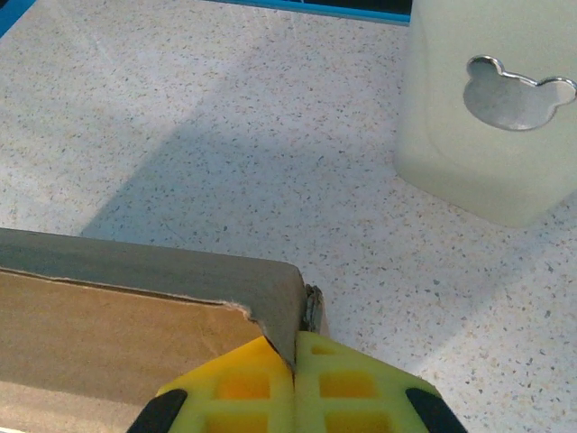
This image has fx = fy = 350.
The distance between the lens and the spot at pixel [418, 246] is 10.5 in.
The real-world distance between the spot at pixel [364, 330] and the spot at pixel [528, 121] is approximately 6.3 in.
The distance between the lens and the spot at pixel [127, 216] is 12.5 in.
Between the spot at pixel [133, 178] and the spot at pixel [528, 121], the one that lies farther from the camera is the spot at pixel [133, 178].
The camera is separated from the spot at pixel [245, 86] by 14.3 in.
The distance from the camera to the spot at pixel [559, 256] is 9.7 in.
